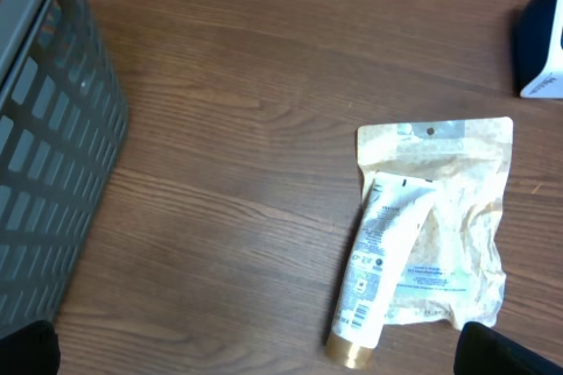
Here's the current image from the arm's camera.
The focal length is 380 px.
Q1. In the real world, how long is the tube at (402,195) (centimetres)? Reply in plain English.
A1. The estimate for the length of the tube at (402,195) is 21.7 cm.

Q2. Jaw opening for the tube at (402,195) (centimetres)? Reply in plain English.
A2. The estimated width of the tube at (402,195) is 5.3 cm.

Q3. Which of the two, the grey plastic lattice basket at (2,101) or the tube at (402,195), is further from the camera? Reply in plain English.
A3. Given the grey plastic lattice basket at (2,101) and the tube at (402,195), the farther one from the lens is the tube.

